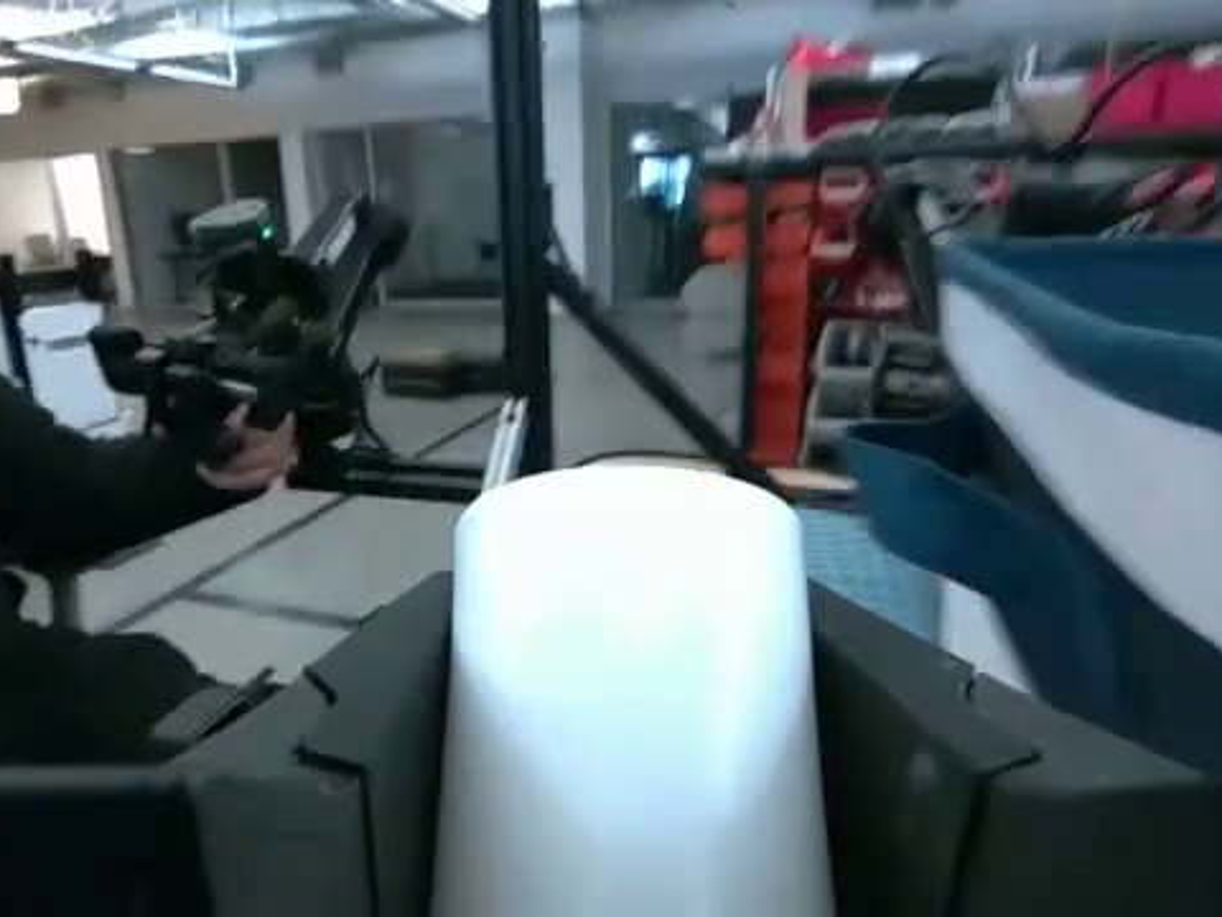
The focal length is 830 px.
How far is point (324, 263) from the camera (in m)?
0.811
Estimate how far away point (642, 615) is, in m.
0.079
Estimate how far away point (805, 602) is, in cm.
8.9
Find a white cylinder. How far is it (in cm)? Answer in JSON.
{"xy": [632, 767], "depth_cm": 7.6}
